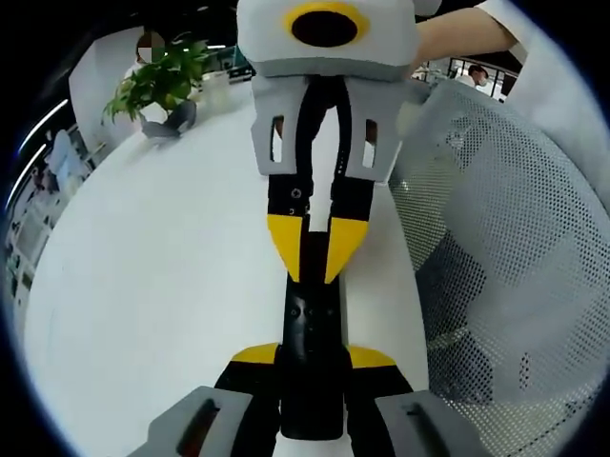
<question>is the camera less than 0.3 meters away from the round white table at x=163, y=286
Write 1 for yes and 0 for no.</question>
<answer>1</answer>
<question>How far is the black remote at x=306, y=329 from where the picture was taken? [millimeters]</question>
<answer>122</answer>
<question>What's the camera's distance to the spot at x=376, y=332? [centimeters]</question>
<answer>13.1</answer>
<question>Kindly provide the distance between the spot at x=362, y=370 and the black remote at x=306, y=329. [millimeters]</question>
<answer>54</answer>
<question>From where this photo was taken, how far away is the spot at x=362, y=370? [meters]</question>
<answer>0.075</answer>
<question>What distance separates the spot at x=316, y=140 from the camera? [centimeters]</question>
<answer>30.1</answer>
